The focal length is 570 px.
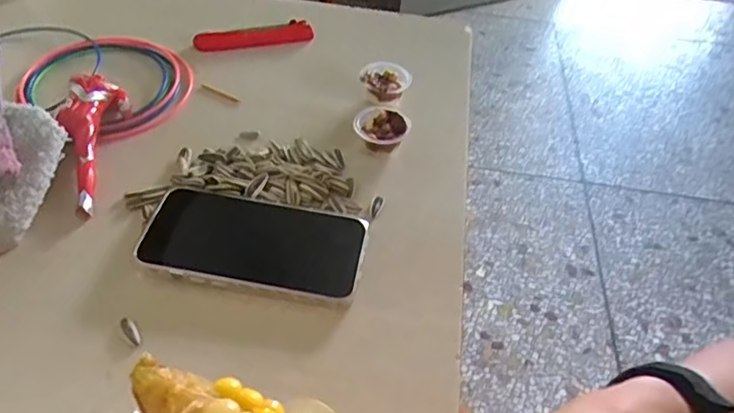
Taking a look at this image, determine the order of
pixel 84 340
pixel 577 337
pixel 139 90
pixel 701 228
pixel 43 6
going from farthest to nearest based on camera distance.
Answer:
pixel 701 228 > pixel 577 337 > pixel 43 6 > pixel 139 90 > pixel 84 340

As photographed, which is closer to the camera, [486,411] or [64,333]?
[64,333]

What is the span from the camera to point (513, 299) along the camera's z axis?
119.0 cm

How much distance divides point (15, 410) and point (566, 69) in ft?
5.761

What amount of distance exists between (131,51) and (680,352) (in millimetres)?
1142

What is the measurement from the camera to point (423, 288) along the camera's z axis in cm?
38.0

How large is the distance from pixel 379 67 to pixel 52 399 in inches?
13.60

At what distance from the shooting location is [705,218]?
4.699ft

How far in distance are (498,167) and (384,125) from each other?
102.2 cm

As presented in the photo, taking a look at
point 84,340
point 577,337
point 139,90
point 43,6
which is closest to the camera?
point 84,340

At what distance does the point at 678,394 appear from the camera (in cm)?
25.3

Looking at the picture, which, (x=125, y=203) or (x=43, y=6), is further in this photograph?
(x=43, y=6)

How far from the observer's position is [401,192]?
0.444 meters

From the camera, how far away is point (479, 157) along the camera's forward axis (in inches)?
55.58

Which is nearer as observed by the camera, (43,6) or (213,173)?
(213,173)

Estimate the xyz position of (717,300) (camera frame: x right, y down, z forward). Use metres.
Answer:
(0.767, 0.206, 1.246)

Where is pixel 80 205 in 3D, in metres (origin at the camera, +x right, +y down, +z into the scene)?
(-0.198, -0.001, 0.394)

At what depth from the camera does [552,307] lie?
1.183 m

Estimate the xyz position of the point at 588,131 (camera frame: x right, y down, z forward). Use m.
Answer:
(0.622, -0.210, 1.601)

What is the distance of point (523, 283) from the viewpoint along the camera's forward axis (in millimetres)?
1220

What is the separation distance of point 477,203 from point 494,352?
0.372 meters

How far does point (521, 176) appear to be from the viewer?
1431 millimetres

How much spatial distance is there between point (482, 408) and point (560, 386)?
15.9 centimetres
